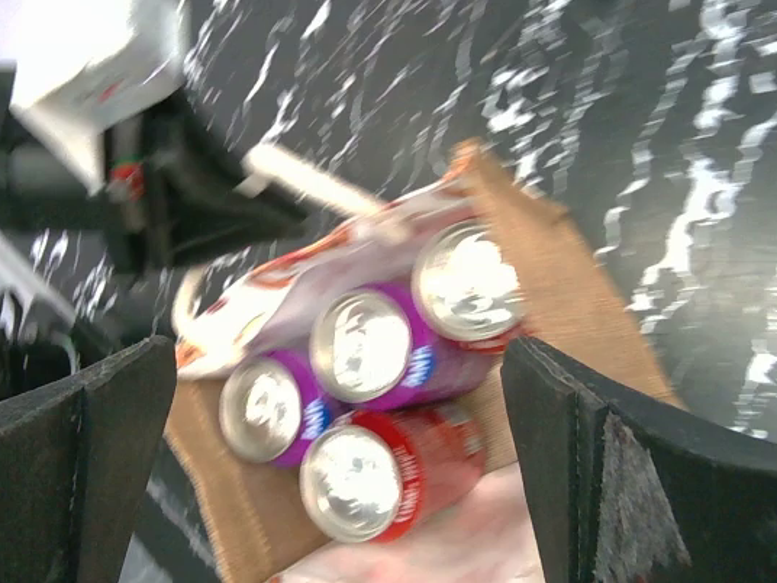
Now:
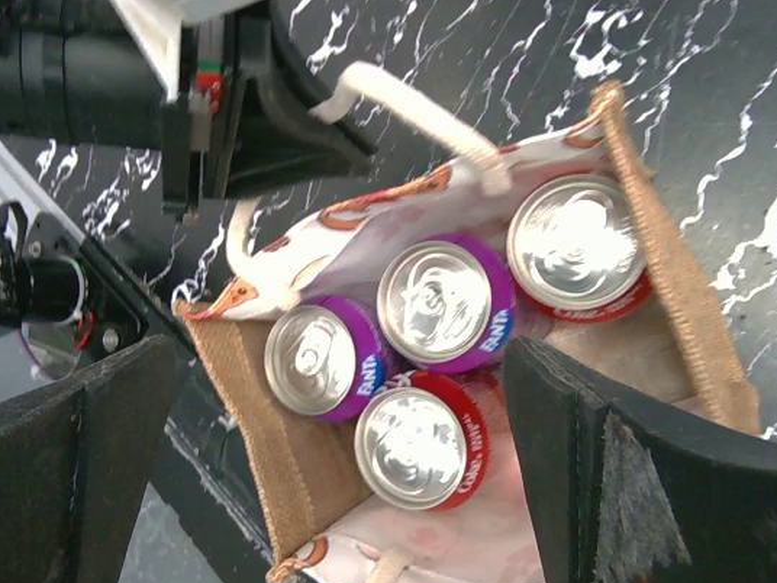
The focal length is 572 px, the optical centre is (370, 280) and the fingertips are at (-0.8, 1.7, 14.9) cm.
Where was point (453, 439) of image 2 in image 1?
[391, 471]
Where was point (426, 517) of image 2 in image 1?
[376, 550]
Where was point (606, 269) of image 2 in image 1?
[498, 301]
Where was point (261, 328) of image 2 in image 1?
[215, 385]
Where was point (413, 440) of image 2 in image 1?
[350, 475]
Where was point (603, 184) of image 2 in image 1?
[488, 226]
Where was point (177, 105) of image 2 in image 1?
[99, 197]
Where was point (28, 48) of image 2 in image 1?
out of view
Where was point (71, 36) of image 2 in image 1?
[16, 147]
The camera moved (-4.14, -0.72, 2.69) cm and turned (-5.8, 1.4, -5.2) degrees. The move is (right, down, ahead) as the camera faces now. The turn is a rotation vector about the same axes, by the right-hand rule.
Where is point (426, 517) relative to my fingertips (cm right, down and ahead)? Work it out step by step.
Same point in image 1: (376, 550)
Lens distortion: small
Corrected for the turn = (376, 550) rotated by (5.8, -1.4, 5.2) degrees = (341, 481)
Parallax in x = 341 - 426 = -85 px
Pixels from centre = 341 - 370 = -29 px
Depth = (focal length * move right - pixels from centre * move ahead) / parallax = (572 * (-4.14) - (-29) * 2.69) / (-85) = (-2368.08 - (-78.01)) / (-85) = -2290.07 / (-85) = 26.9 cm
Right of the camera = (x - centre x) * depth / focal length = (426 - 370) * 26.9 / 572 = 2.6 cm
Down from the camera = (y - centre y) * depth / focal length = (517 - 280) * 26.9 / 572 = 11.1 cm
Offset = (right, down, depth) - fingertips = (2.6, 11.1, 26.9) - (-0.8, 1.7, 14.9) = (3.4, 9.4, 12.0) cm
Would the fingertips close on that exact spot? no
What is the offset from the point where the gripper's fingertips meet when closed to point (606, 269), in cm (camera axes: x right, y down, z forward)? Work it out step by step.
Same point in image 1: (498, 301)
Lens distortion: small
Corrected for the turn = (498, 301) rotated by (5.8, -1.4, 5.2) degrees = (484, 254)
Parallax in x = 484 - 606 = -122 px
Pixels from centre = 484 - 370 = 114 px
Depth = (focal length * move right - pixels from centre * move ahead) / parallax = (572 * (-4.14) - 114 * 2.69) / (-122) = (-2368.08 - 306.66) / (-122) = -2674.74 / (-122) = 21.9 cm
Right of the camera = (x - centre x) * depth / focal length = (606 - 370) * 21.9 / 572 = 9.0 cm
Down from the camera = (y - centre y) * depth / focal length = (269 - 280) * 21.9 / 572 = -0.4 cm
Offset = (right, down, depth) - fingertips = (9.0, -0.4, 21.9) - (-0.8, 1.7, 14.9) = (9.8, -2.1, 7.0) cm
Would the fingertips close on that exact spot? no
